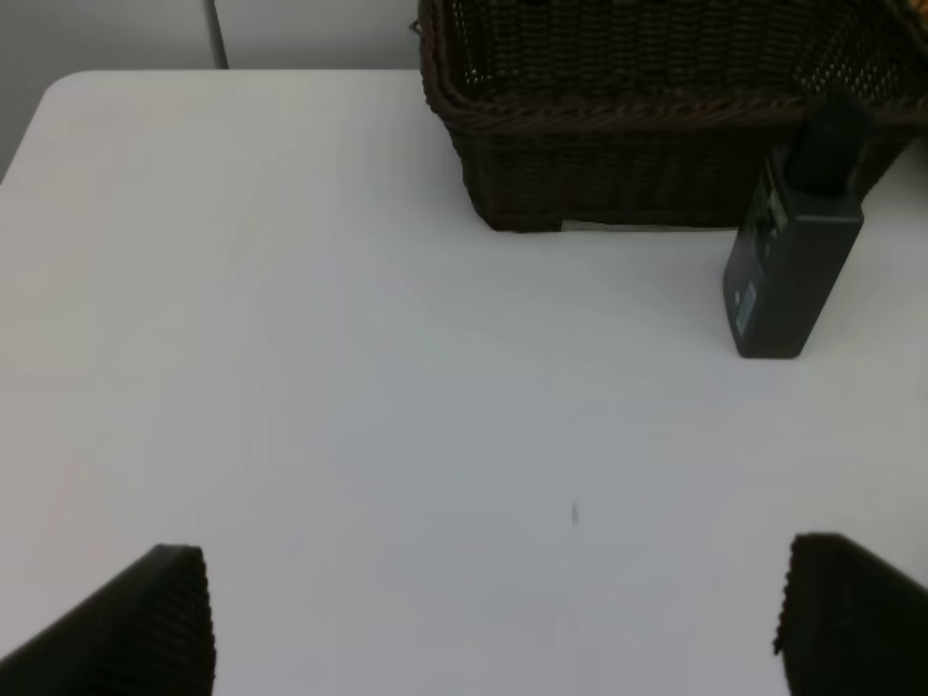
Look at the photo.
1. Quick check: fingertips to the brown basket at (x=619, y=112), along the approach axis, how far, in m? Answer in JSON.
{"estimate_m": 0.365}
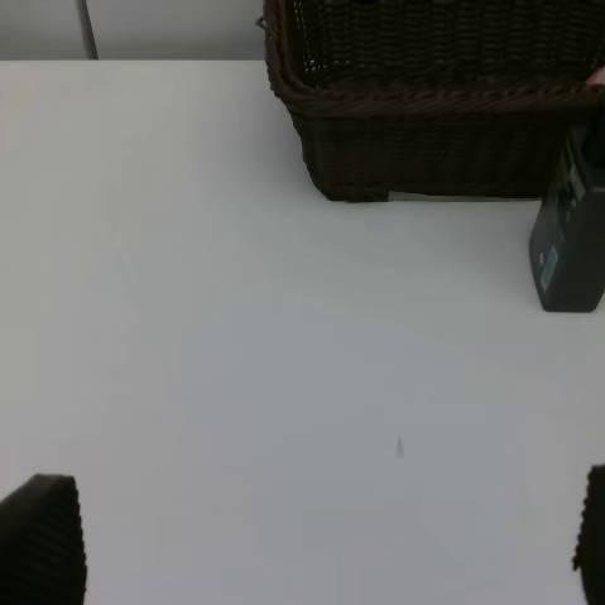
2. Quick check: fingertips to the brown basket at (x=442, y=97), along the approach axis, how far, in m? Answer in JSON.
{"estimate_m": 0.365}
